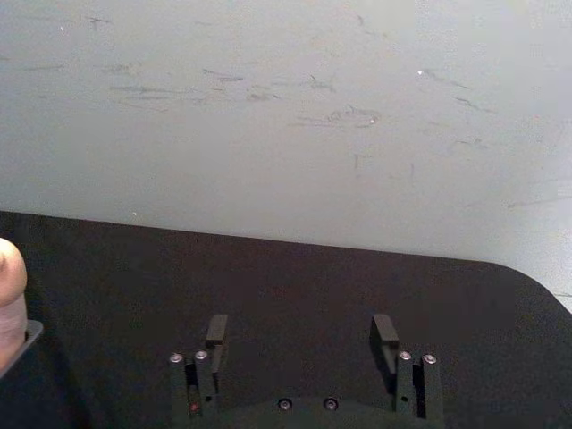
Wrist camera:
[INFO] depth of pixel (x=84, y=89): 35.7 centimeters
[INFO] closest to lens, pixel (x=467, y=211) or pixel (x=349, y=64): pixel (x=349, y=64)
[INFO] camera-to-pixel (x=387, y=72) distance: 33.8 centimeters
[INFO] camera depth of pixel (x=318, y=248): 41.1 centimeters
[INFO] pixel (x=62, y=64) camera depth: 34.6 centimeters
